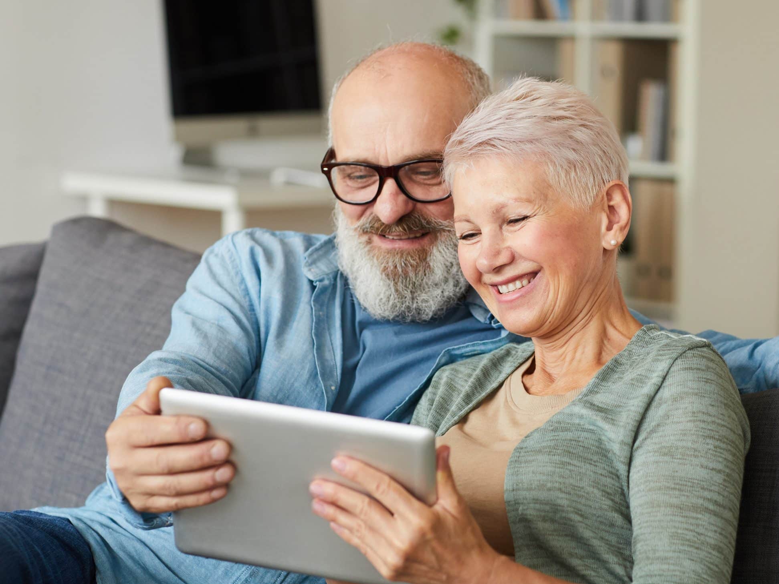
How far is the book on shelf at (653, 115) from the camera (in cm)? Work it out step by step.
Edge pixels: (654, 79), (652, 161)
Real size ≈ 27.5 cm
Apparent size = √((654 − 652)² + (161 − 79)²) = 82 px
Focal length ≈ 1030 px
Distance from the camera = focal length × real size / apparent size = 1030 × 27.5 / 82 = 345.4 cm
